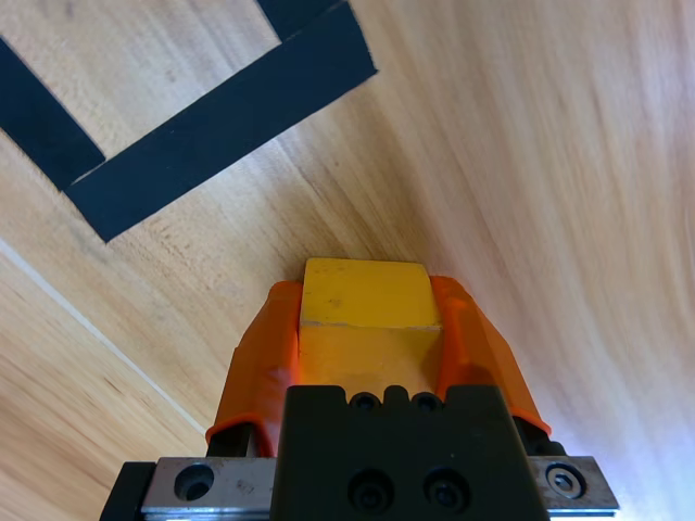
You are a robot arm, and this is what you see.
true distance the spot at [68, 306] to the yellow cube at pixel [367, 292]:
0.107 m.
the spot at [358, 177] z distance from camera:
0.133 m.
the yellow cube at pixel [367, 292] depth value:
0.128 m.
